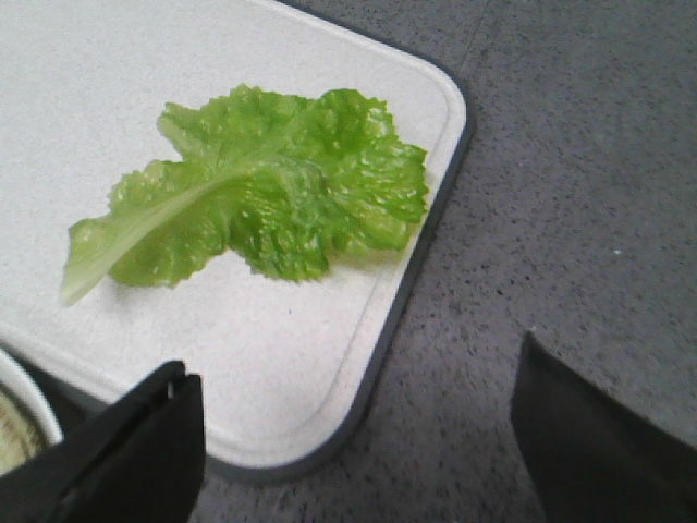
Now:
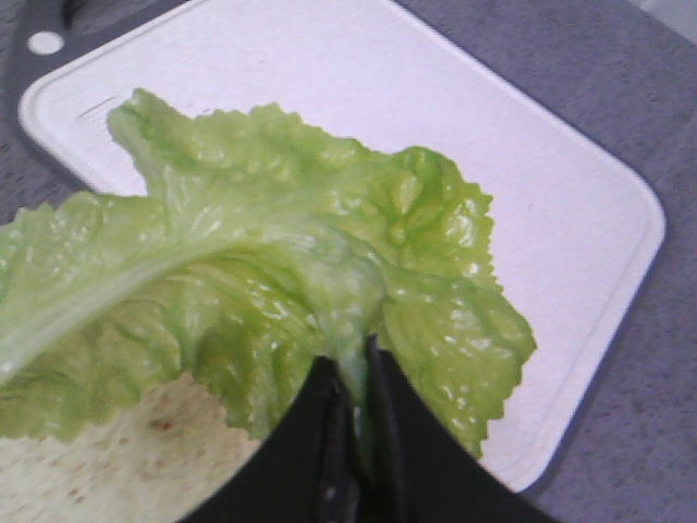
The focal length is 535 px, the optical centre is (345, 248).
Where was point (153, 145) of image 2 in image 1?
moved
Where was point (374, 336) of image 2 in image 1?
moved
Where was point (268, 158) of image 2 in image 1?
moved
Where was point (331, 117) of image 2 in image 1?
[71, 92]
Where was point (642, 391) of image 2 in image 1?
[464, 290]
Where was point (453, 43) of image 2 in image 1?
out of view
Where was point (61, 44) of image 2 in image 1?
out of view
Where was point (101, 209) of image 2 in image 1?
moved
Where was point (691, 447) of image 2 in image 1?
[525, 333]
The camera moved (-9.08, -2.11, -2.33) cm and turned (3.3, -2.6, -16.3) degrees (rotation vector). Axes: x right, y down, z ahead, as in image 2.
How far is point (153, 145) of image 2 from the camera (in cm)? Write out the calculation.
In image 1: it moved, so can't triangulate
Depth by eye ≈ 13.4 cm
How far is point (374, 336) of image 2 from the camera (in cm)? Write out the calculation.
In image 1: it moved, so can't triangulate
Depth by eye ≈ 11.6 cm
